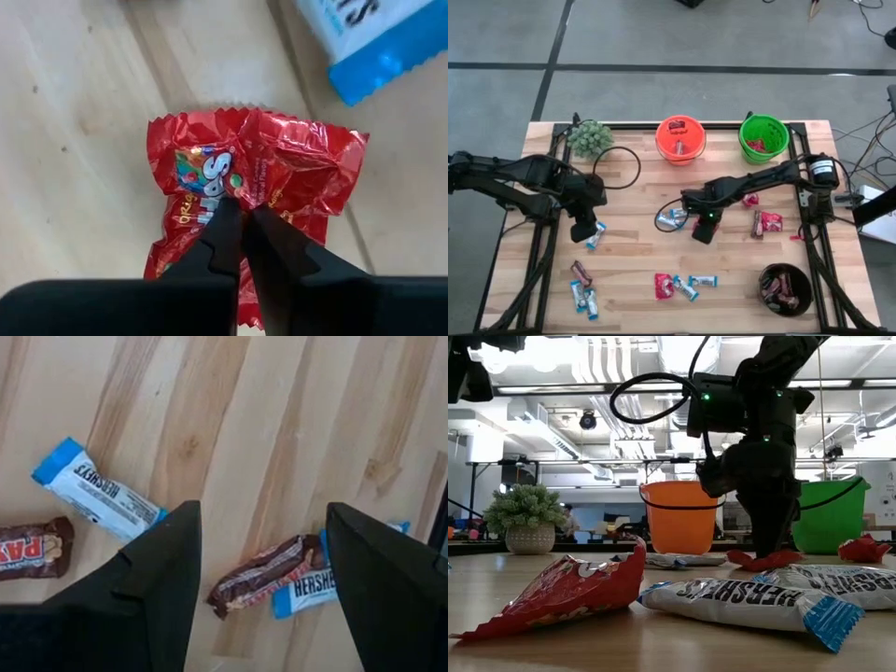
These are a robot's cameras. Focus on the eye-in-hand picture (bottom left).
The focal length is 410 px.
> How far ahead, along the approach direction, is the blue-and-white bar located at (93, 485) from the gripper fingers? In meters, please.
Measured along the approach axis, the fingertips are short of the blue-and-white bar located at (93, 485) by 0.129 meters.
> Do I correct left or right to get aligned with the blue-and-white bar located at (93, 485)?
To grasp the blue-and-white bar located at (93, 485), the jaws have to slide left.
